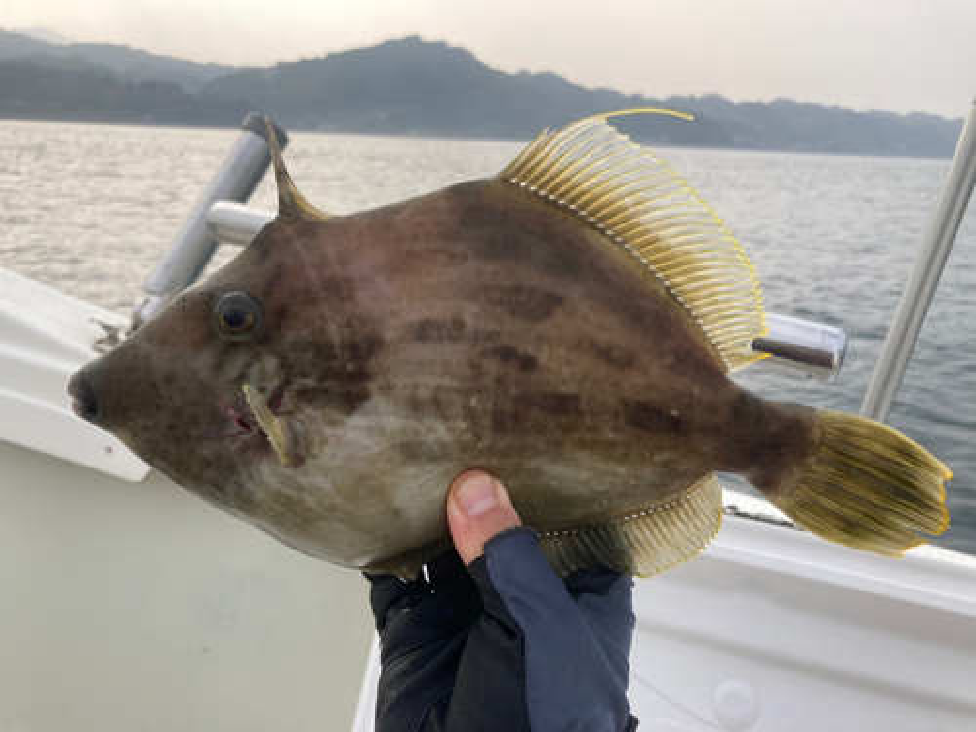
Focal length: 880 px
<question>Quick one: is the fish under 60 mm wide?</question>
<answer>No</answer>
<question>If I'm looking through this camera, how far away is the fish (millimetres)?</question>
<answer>Its depth is about 256 mm.</answer>
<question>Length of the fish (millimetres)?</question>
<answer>I make the fish about 255 mm.</answer>
